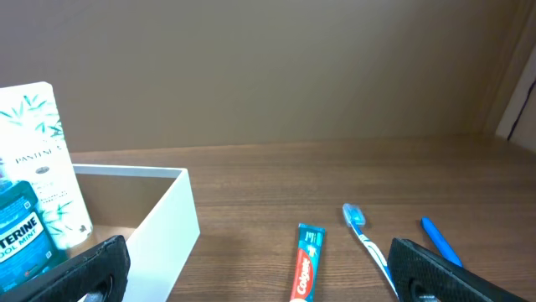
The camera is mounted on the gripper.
Should I tell a person facing the camera to turn to their left from the teal mouthwash bottle near 30,256 to find the toothpaste tube near 311,233?
Answer: yes
To bring the teal mouthwash bottle near 30,256 to the middle of the view, should the image content be dragged right or left?
Answer: right
